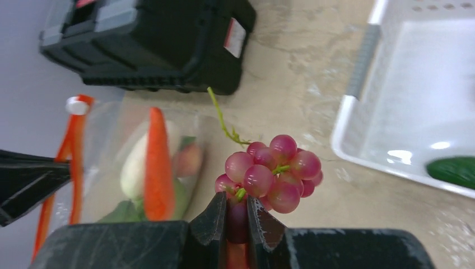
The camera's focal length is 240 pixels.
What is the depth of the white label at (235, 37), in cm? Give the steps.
Physical span ≈ 5.7 cm
Endpoints: (231, 54), (239, 23)
Apparent span = √((239 - 231)² + (54 - 23)²) = 32 px
Depth = focal length × physical span / apparent span = 240 × 5.7 / 32 = 42.8 cm
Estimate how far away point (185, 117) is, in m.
0.51
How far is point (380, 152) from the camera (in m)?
0.29
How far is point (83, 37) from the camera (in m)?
0.37
